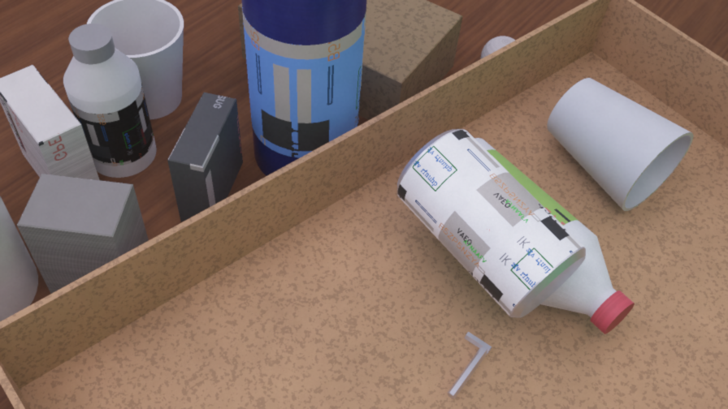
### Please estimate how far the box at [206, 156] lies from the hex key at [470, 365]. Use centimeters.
Approximately 24.1cm.

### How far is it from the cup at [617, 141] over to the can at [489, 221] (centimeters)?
Approximately 17.5cm.

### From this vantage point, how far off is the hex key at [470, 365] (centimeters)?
Approximately 54.8cm.

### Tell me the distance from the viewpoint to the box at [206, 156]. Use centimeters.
Approximately 56.4cm.

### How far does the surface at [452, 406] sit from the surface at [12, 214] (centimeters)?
Approximately 37.2cm.

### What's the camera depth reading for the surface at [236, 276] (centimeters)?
Approximately 58.9cm.

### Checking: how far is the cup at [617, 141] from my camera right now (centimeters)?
Approximately 60.7cm.

